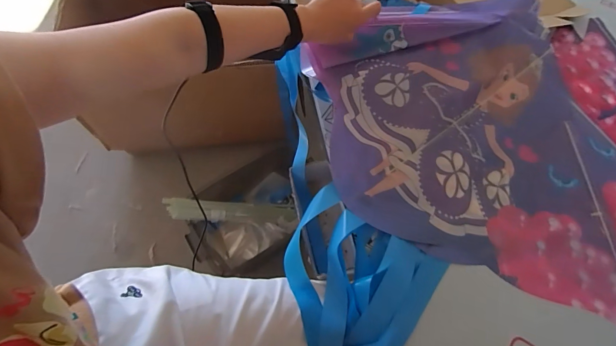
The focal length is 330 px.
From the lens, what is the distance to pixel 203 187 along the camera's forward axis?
2.995ft

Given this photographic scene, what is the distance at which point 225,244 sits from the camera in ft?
3.325

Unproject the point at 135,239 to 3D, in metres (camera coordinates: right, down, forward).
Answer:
(-0.564, 0.218, 1.083)

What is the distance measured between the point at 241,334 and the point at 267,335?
0.139ft

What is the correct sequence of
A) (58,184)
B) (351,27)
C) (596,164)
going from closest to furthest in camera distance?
(351,27) → (596,164) → (58,184)

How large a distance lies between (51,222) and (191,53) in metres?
1.037

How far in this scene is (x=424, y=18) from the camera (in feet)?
1.960

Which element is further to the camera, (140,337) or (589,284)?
(589,284)

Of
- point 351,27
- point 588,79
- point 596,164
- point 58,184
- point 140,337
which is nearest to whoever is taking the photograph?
point 140,337

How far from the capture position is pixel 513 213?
59.3 cm

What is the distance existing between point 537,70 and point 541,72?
13mm

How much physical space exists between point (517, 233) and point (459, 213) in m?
0.102

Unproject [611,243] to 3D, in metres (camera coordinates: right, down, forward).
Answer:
(0.511, 0.119, 0.557)

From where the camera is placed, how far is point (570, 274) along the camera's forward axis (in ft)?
1.797

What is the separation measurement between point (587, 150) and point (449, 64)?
29.7 centimetres

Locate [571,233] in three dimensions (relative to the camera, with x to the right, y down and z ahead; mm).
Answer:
(452, 105, 568)

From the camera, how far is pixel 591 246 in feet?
1.833

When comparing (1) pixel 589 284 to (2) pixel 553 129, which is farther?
(2) pixel 553 129

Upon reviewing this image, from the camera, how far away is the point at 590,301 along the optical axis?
53.3 cm

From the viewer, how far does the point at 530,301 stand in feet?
1.779

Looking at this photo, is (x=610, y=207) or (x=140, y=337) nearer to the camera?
(x=140, y=337)

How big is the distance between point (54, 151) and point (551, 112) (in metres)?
1.373

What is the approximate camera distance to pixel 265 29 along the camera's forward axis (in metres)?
0.440
